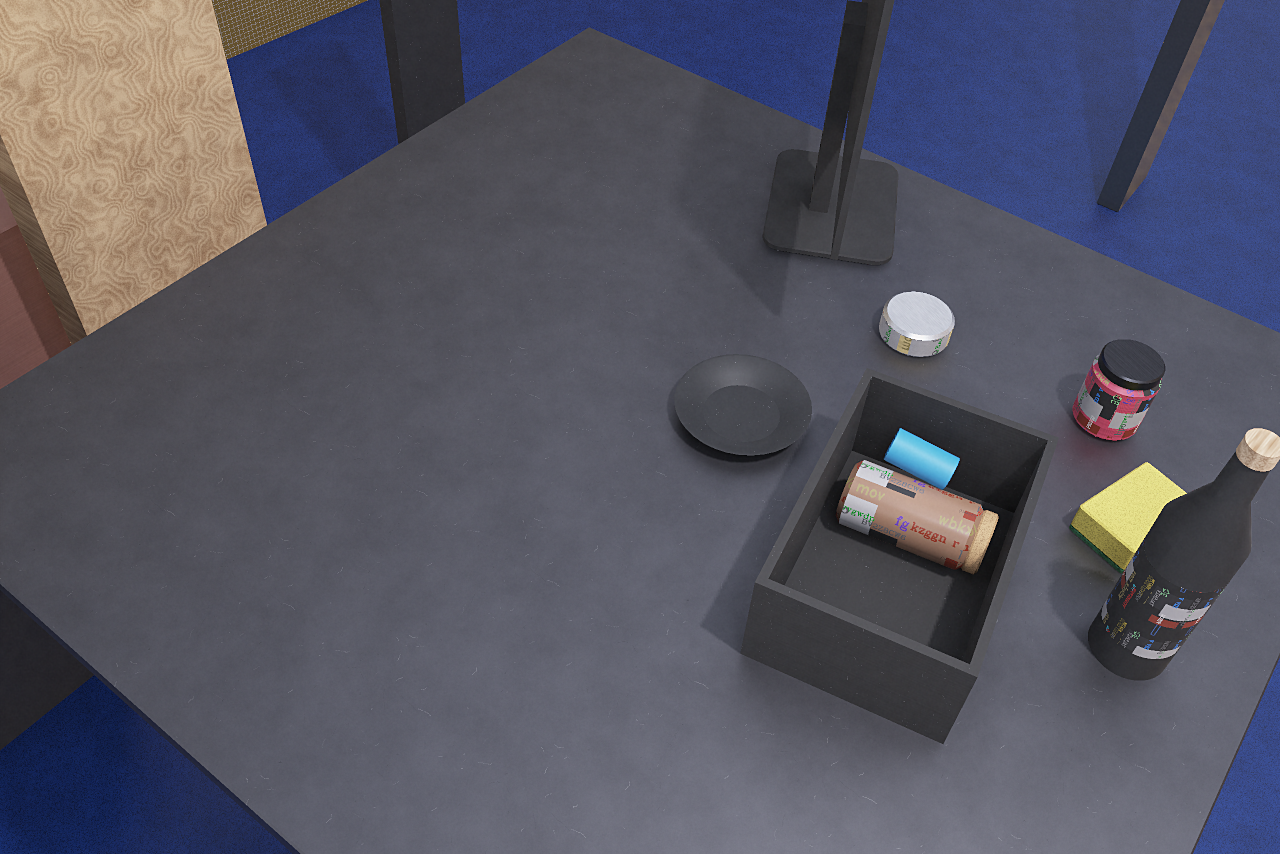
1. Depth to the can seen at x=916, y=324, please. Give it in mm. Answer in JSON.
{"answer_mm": 1370}
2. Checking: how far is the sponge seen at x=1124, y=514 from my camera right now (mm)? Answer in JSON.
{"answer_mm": 1186}
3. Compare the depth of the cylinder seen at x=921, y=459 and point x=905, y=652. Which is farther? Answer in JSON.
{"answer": "cylinder seen at x=921, y=459"}
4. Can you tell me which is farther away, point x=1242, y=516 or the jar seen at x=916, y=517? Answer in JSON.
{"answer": "jar seen at x=916, y=517"}
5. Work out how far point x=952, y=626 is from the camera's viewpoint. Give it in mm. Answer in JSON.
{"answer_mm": 1130}
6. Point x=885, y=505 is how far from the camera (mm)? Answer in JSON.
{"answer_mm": 1148}
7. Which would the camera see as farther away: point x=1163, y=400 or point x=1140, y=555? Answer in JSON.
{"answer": "point x=1163, y=400"}
